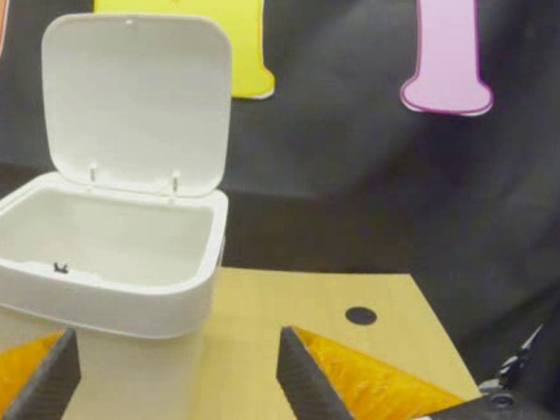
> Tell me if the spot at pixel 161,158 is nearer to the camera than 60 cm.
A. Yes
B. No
A. Yes
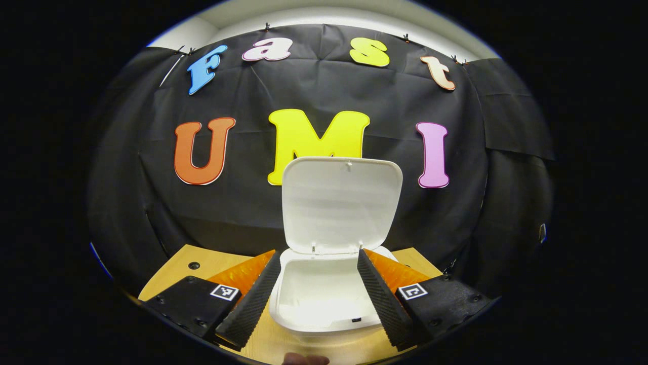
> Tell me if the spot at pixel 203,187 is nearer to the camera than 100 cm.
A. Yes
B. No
A. Yes
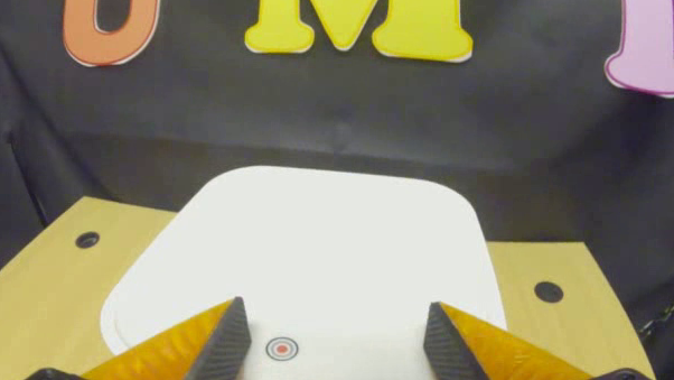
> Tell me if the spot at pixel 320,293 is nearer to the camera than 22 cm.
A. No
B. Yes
B. Yes
